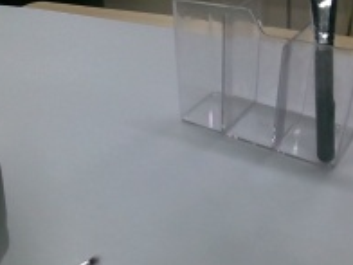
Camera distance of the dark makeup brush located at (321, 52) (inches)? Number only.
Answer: 9.1
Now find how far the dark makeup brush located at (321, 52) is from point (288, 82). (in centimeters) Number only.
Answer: 2.7
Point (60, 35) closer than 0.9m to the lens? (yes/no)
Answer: Yes.
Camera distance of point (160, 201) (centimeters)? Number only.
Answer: 25.1
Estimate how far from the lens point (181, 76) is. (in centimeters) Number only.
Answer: 30.3
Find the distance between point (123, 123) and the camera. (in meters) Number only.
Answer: 0.330
